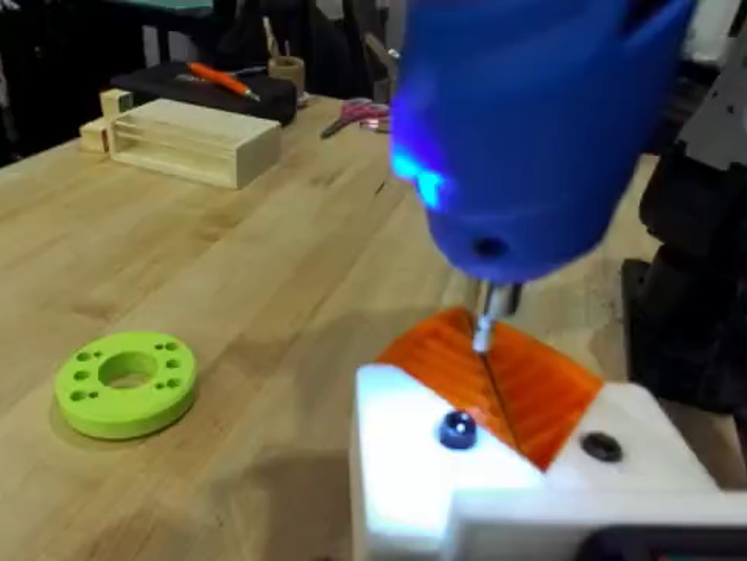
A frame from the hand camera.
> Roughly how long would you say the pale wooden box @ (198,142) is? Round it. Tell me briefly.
Around 8 inches long.
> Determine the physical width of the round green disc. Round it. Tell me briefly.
roughly 3 inches
